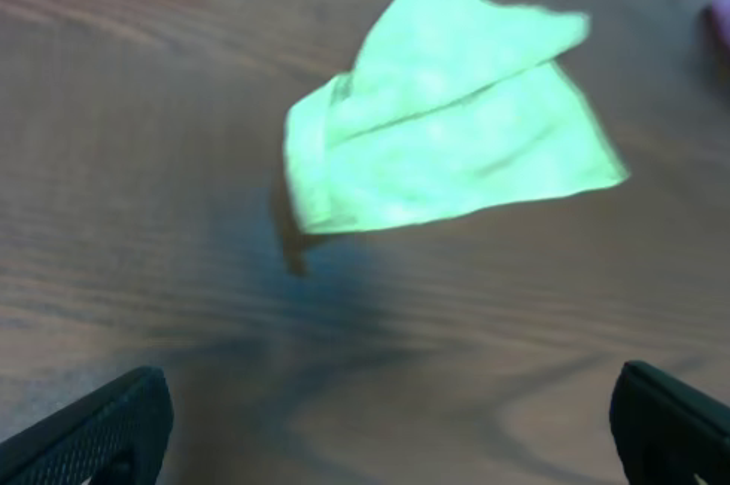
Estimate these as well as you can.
The cloth near (440, 134) - right of the hand or not? Return JSON. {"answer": true}
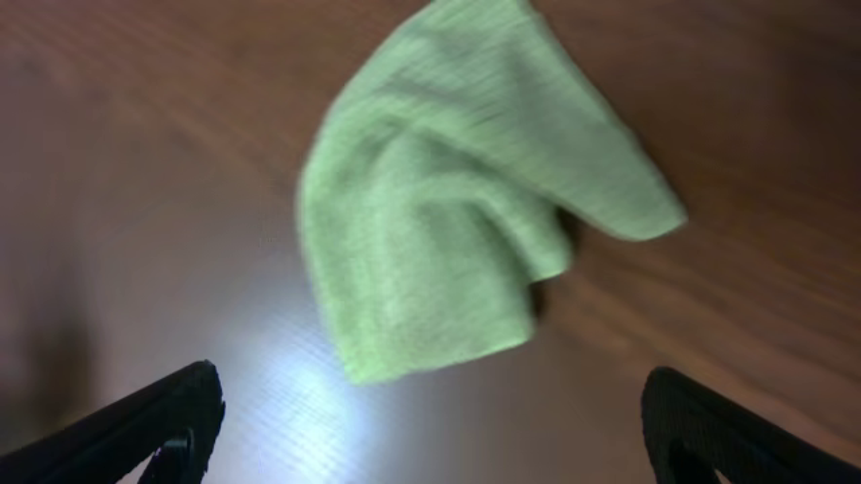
The cloth near (474, 139) - right of the hand or not? Return JSON. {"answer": true}
